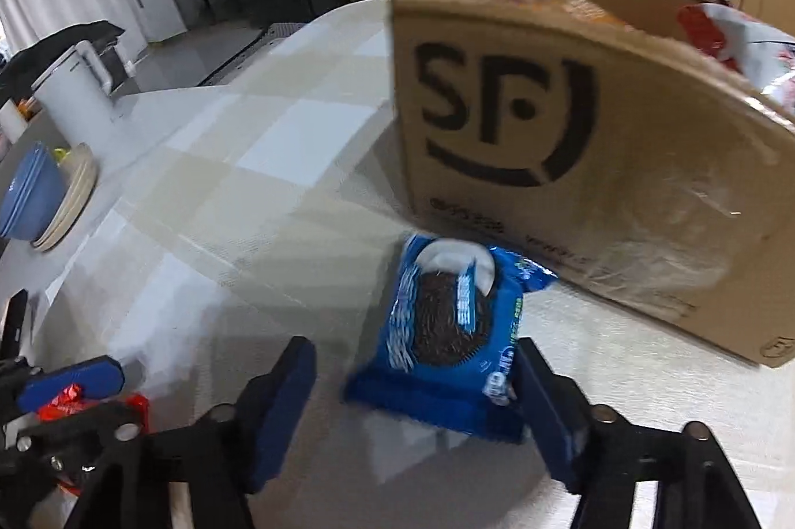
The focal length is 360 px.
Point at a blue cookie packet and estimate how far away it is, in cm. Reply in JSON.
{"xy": [440, 367], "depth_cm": 11.5}
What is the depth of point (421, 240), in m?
0.135
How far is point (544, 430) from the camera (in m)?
0.078
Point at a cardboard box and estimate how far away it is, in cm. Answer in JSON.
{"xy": [617, 157], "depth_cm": 8.4}
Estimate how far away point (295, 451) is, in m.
0.118
